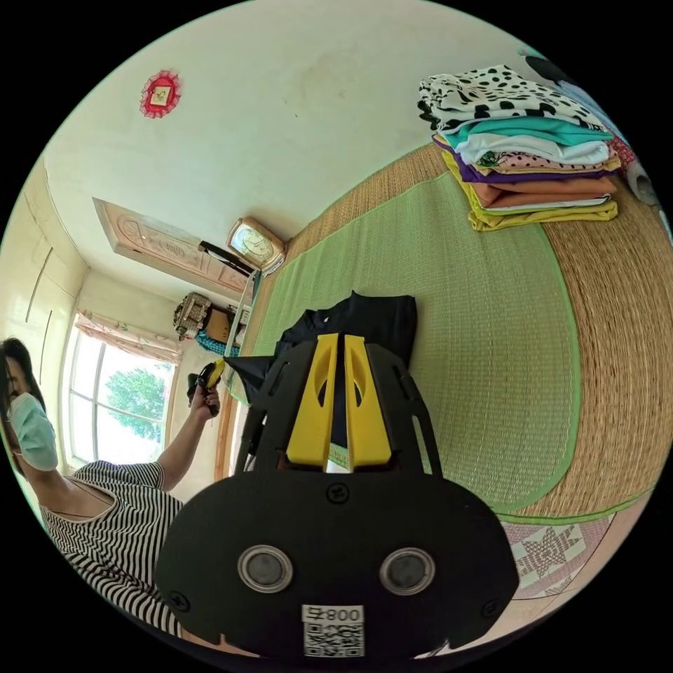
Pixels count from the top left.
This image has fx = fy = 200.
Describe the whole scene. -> A black and yellow gripper is held over a bed-like surface covered with woven mats, where a dark garment is laid out near a stack of folded fabrics. A person in a striped top and a face mask is on the left, holding another black and yellow device. Behind them is a bright window with a tree outside.
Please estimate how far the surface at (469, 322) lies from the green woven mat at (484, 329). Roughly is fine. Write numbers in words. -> Three centimetres
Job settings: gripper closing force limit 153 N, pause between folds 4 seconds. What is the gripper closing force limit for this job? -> 153 N
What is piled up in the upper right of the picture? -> A stack of folded fabrics
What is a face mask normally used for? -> It covers the nose and mouth to help block germs and dust.
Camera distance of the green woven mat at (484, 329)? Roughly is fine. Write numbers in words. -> Twenty-eight centimetres
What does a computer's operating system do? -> It manages the computer's hardware and lets other programs run.
